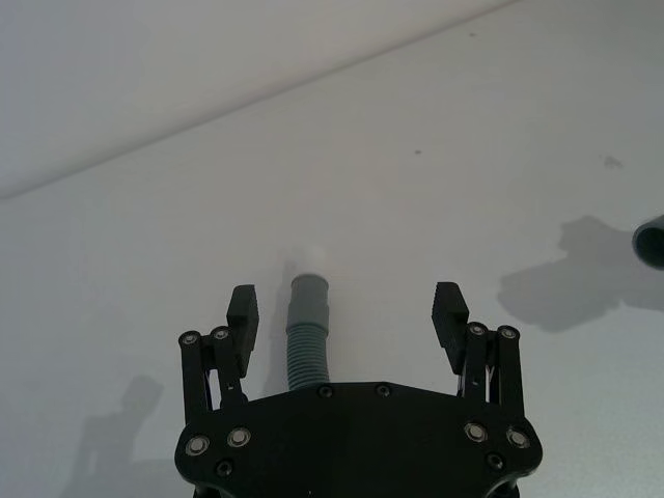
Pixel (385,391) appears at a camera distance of 11 cm.
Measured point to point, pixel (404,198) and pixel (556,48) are 34 cm apart.
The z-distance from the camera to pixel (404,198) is 37 cm.
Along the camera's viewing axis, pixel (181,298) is 29 cm out.
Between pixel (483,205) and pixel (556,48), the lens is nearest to pixel (483,205).
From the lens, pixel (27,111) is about 32 cm away.
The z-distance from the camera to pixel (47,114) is 32 cm.
